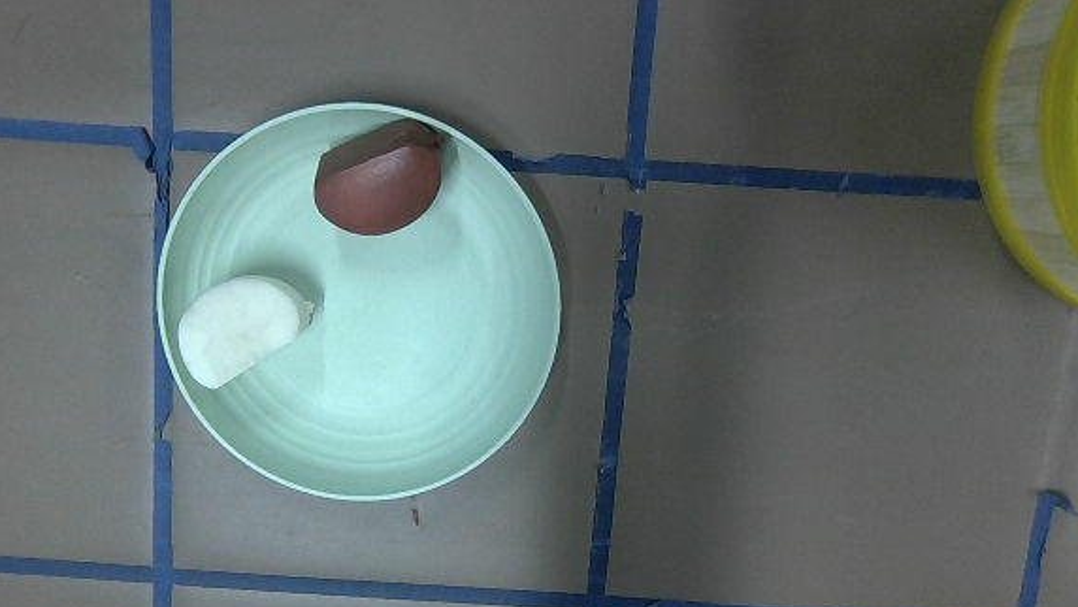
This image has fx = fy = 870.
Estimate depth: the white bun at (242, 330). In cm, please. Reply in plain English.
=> The camera sees the white bun at (242, 330) at a depth of 41.3 cm.
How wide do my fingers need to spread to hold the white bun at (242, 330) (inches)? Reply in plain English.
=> The white bun at (242, 330) is roughly 1.6 in across.
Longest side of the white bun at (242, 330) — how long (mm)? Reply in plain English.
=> Taking its longest dimension, the white bun at (242, 330) measures about 62 mm.
